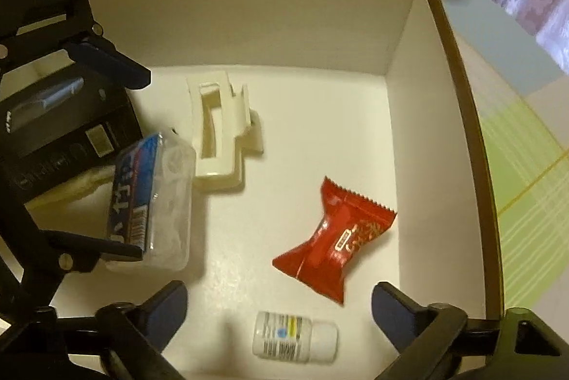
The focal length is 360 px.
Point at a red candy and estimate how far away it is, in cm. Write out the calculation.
Pixel: (337, 241)
Opposite edges: (305, 285), (361, 195)
Span in pixels = √((361 − 305)² + (285 − 195)²) = 106 px
True span ≈ 6.5 cm
Depth = focal length × true span ÷ span in pixels = 360 × 6.5 ÷ 106 = 22.1 cm
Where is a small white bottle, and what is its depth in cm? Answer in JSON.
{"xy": [294, 337], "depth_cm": 19.1}
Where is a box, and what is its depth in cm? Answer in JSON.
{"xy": [446, 25], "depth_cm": 16.6}
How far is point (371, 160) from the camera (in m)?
0.260
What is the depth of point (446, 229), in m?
0.164
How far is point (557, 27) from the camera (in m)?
0.843
